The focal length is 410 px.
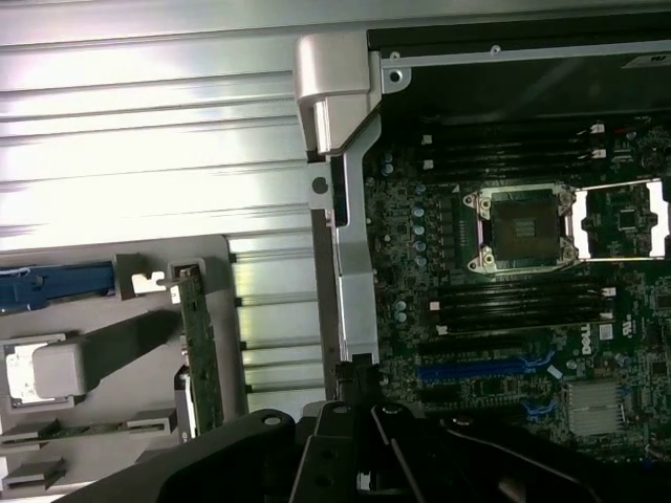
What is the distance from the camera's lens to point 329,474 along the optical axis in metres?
0.076

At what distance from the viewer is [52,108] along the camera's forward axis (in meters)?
0.360

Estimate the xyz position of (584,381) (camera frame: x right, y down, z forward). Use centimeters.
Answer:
(21.2, 10.7, 34.7)

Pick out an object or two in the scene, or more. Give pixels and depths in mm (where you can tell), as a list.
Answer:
- case wall [356,271]: 201 mm
- fixture tray [210,252]
- silver chip [20,374]: 345 mm
- gpu [196,355]: 297 mm
- desk [158,136]: 361 mm
- motherboard [503,313]: 348 mm

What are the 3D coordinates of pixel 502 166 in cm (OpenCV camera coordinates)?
(14.2, -7.6, 34.6)

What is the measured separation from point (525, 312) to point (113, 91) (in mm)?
405

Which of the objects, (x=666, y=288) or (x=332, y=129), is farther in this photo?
(x=666, y=288)

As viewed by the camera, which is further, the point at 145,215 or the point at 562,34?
the point at 145,215

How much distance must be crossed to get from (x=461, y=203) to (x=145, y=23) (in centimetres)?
31.6

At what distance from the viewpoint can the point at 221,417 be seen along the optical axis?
1.123 ft

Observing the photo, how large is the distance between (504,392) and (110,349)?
30.9 cm

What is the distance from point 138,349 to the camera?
0.310 metres

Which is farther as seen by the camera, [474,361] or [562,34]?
[474,361]

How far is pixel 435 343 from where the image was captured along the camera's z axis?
1.142ft

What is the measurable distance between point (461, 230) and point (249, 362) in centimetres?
21.9

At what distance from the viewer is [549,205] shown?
0.346 metres

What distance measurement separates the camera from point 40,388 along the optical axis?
22.2cm

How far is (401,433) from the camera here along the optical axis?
0.095m
